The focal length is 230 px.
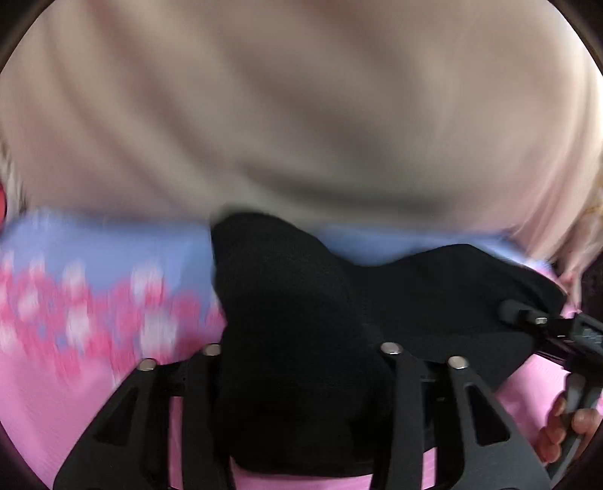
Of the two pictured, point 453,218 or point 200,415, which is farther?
point 453,218

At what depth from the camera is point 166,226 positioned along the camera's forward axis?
9.31 inches

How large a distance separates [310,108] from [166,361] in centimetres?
20.4

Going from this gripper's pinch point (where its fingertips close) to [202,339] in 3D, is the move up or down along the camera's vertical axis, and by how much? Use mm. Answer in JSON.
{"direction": "down", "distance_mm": 39}

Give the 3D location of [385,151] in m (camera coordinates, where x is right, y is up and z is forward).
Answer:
(0.064, 0.071, 0.155)

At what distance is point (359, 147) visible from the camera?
153mm

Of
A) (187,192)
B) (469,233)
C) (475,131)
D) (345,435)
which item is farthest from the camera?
(469,233)

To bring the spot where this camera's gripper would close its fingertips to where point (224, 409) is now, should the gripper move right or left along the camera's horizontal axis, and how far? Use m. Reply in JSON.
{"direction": "left", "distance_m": 0.022}

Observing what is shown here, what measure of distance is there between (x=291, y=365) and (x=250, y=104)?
14.4 centimetres

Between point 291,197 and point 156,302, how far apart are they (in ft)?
0.515

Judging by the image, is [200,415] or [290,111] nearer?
[200,415]

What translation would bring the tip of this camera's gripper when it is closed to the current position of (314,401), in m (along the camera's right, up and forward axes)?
(0.004, -0.009, -0.076)

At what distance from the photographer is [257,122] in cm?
13.8

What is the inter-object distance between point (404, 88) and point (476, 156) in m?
0.104

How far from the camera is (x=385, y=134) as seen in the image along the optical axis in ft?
0.471

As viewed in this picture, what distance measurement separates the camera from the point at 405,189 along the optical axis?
0.189m

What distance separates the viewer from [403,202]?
205mm

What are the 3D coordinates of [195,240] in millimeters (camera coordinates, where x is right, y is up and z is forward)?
(-124, 6, 255)

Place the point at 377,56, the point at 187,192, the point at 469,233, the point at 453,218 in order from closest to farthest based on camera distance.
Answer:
the point at 377,56, the point at 187,192, the point at 453,218, the point at 469,233

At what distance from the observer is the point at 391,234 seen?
0.913 feet

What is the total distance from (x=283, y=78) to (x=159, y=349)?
20.9 cm

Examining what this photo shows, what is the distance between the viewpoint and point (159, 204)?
0.210 meters

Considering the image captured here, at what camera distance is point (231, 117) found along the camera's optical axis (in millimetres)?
134

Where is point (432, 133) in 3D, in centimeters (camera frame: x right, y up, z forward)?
(10.1, 8.5, 14.1)

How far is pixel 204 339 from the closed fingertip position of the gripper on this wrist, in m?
0.091

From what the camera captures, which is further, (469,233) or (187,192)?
(469,233)

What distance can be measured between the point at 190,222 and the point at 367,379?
235 millimetres
